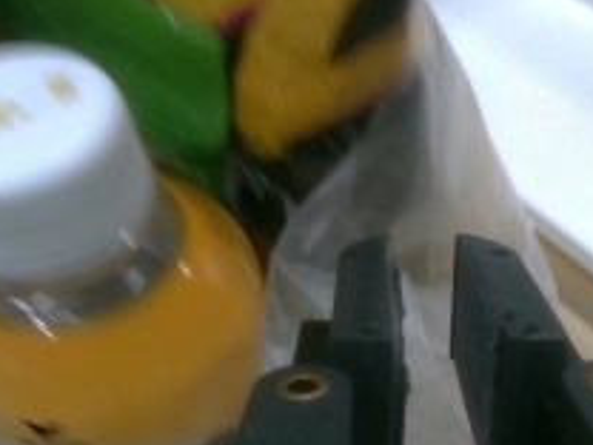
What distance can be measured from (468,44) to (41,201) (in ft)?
1.09

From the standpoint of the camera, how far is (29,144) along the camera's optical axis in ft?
0.27

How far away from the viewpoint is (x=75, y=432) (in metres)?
0.10

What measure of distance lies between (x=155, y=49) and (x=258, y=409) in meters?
0.09

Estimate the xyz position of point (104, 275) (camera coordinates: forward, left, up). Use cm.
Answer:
(9.2, 2.7, -0.8)

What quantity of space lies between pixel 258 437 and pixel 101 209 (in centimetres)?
4.1

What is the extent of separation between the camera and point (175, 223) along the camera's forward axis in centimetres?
10.5

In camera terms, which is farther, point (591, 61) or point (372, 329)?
point (591, 61)

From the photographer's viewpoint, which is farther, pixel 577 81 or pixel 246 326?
pixel 577 81

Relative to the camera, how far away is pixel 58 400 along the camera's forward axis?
0.10 m

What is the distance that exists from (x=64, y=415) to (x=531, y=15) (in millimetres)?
377

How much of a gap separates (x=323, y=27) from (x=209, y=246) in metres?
0.05

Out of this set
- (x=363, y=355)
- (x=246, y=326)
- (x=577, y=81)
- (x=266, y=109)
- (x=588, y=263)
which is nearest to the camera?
(x=363, y=355)

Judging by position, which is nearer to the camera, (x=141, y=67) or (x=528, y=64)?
(x=141, y=67)

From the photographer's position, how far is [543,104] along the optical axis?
1.088ft

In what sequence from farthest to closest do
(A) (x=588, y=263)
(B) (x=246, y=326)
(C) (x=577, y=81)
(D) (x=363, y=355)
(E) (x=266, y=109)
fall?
(C) (x=577, y=81)
(A) (x=588, y=263)
(E) (x=266, y=109)
(B) (x=246, y=326)
(D) (x=363, y=355)

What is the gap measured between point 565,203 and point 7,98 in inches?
10.24

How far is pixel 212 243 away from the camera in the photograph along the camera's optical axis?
0.11 m

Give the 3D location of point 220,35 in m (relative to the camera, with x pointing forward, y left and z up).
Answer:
(0.123, 0.014, 0.036)

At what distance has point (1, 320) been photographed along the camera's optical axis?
9.5 cm

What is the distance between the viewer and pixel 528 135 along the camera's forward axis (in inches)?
12.48

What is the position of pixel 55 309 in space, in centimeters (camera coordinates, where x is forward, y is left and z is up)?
(9.3, 3.4, -1.3)

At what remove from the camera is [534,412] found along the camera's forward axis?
0.236ft
